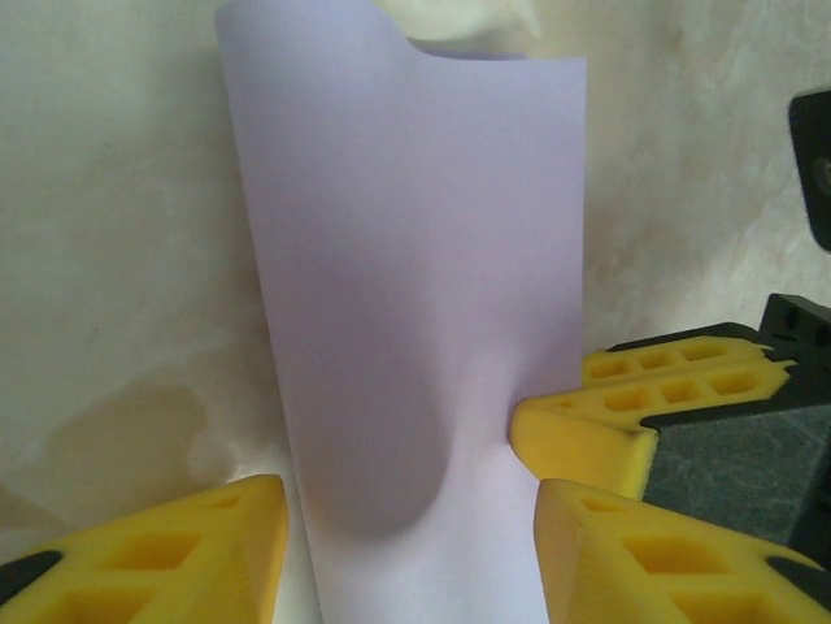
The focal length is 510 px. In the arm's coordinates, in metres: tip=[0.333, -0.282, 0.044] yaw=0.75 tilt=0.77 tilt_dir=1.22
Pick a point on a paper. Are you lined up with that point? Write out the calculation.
Paper: at (413, 178)
Spot straight below the gripper: (353, 469)
Gap right in the image ~ 0.011 m
Gap up in the image ~ 0.061 m
Image right, in the arm's axes = (cos(yaw), sin(yaw)) = (cos(0.75), sin(0.75)) = (0.732, 0.682)
Image up, in the arm's axes = (-sin(yaw), cos(yaw)) = (-0.682, 0.732)
Move = gap right * image right + gap up * image up = 0.011 * (0.732, 0.682) + 0.061 * (-0.682, 0.732) = (-0.034, 0.052) m
Target = tip + move = (0.333, -0.282) + (-0.034, 0.052) = (0.299, -0.230) m
Distance to move = sqrt((-0.034)**2 + 0.052**2) = 0.062 m
Lined up (within 0.02 m)? 0.062 >= 0.02, so no
